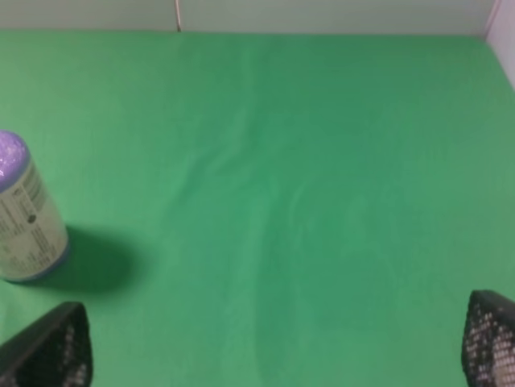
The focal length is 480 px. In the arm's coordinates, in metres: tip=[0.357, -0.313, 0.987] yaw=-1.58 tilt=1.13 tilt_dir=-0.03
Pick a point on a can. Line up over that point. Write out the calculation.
Can: at (24, 213)
Going straight down, the gripper lands: below the image
Error right in the image ≈ -0.160 m
Error up in the image ≈ 0.167 m
Image right, in the arm's axes = (cos(yaw), sin(yaw)) = (cos(-1.58), sin(-1.58)) = (-0.009, -1.000)
Image up, in the arm's axes = (-sin(yaw), cos(yaw)) = (1.000, -0.009)
Move = error right × image right + error up × image up = -0.160 × (-0.009, -1.000) + 0.167 × (1.000, -0.009) = (0.168, 0.158) m
Goal = tip + move = (0.357, -0.313) + (0.168, 0.158) = (0.525, -0.155) m
Length of the move = √(0.168² + 0.158²) = 0.231 m
Lined up already (within 0.02 m)? 0.231 ≥ 0.02, so no
